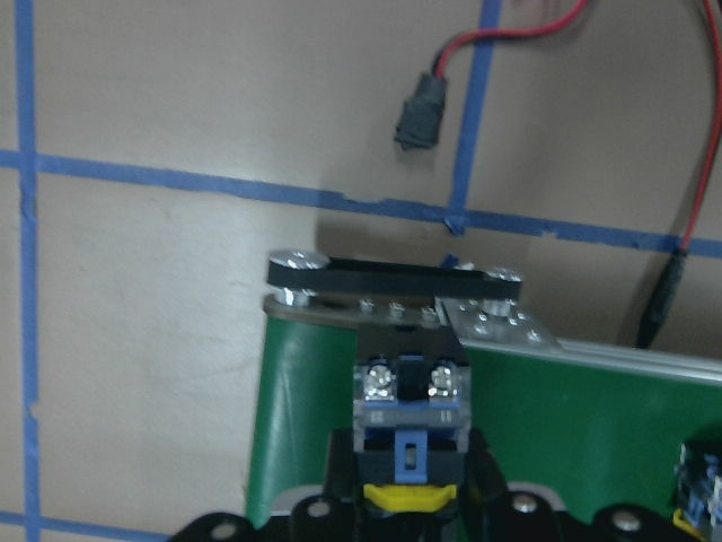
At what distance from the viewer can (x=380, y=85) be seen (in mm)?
275

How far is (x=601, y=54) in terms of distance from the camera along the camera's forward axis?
0.883 ft

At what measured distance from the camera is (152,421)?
1.069 ft

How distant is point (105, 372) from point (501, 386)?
9.25 inches

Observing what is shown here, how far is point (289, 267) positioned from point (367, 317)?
0.041 metres

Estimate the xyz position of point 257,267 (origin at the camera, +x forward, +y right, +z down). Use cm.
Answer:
(30.0, -6.1, -0.3)

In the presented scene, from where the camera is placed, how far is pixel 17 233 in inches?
11.80

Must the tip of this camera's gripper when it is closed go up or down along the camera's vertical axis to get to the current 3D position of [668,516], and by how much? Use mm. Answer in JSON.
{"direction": "down", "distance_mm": 57}

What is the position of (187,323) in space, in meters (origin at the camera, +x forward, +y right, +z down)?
(0.310, -0.104, 0.030)

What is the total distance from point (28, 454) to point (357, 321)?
0.254m

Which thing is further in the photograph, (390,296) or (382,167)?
(382,167)

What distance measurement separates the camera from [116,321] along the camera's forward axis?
1.019 feet

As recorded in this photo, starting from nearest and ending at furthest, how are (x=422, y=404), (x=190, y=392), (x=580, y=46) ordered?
(x=422, y=404)
(x=580, y=46)
(x=190, y=392)

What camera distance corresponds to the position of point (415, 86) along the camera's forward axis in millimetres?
274

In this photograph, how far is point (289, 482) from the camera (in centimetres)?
24.6

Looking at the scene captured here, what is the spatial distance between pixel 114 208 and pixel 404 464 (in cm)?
23.8

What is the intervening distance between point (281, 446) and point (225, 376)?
89 mm

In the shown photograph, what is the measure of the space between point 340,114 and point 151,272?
14.1cm

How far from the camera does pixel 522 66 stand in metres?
0.271

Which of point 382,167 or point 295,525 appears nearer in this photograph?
point 295,525

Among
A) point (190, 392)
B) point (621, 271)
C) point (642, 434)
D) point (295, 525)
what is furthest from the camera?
point (190, 392)

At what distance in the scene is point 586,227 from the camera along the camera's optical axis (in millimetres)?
290

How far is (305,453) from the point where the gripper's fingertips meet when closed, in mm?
95

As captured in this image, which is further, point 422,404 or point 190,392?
point 190,392

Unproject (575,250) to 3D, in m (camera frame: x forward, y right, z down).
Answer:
(0.293, 0.119, -0.013)

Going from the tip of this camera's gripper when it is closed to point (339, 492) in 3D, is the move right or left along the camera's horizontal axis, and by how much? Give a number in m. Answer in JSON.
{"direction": "left", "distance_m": 0.018}

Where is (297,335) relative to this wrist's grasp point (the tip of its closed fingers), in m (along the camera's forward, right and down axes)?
(0.072, -0.042, -0.030)
